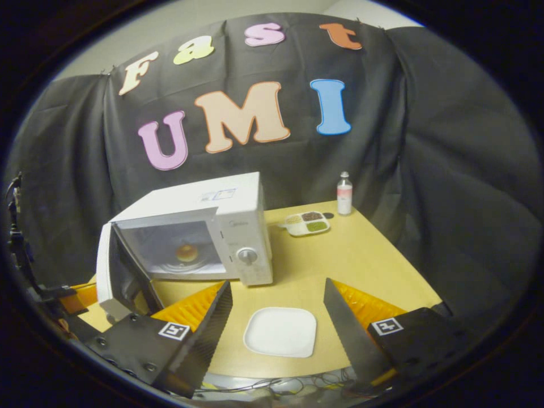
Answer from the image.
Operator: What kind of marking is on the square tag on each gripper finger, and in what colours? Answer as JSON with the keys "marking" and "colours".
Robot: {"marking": "square fiducial-style code", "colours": ["black", "white"]}
Operator: quick q: the food seen at <186, 253> under 0.8 m from the cam?
Robot: yes
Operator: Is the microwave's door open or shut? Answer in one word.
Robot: Open
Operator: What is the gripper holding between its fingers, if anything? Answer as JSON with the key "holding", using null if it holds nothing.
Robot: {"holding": null}
